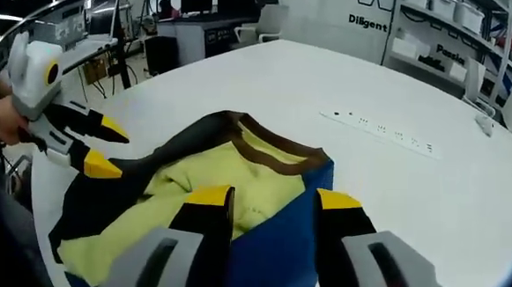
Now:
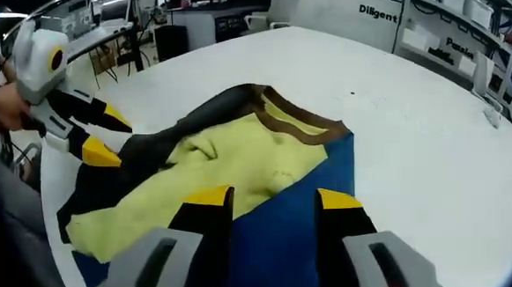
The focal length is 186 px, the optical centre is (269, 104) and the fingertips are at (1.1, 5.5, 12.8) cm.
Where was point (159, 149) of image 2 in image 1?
[144, 173]
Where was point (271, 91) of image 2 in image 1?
[248, 118]
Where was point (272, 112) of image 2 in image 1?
[250, 140]
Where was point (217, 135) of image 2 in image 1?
[192, 166]
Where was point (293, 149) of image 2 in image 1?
[270, 180]
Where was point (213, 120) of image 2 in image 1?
[193, 146]
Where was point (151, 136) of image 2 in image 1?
[134, 161]
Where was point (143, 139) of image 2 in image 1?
[128, 164]
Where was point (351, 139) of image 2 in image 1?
[331, 168]
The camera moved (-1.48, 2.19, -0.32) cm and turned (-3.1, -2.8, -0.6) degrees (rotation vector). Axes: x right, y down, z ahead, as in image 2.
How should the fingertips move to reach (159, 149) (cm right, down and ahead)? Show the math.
Same point in image 1: (144, 173)
Lens distortion: too large to triangulate
Depth by eye ≈ 18.7 cm
Right of the camera ≈ -12.9 cm
Down from the camera ≈ 5.3 cm
Offset = (right, down, depth) - fingertips = (-12.9, 5.3, 18.7) - (1.1, 5.5, 12.8) = (-14.0, -0.2, 5.9) cm
Between the fingers? no
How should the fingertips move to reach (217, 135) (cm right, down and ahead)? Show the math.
Same point in image 1: (192, 166)
Lens distortion: too large to triangulate
Depth by eye ≈ 22.7 cm
Right of the camera ≈ -6.7 cm
Down from the camera ≈ 3.9 cm
Offset = (right, down, depth) - fingertips = (-6.7, 3.9, 22.7) - (1.1, 5.5, 12.8) = (-7.8, -1.6, 9.9) cm
Between the fingers? no
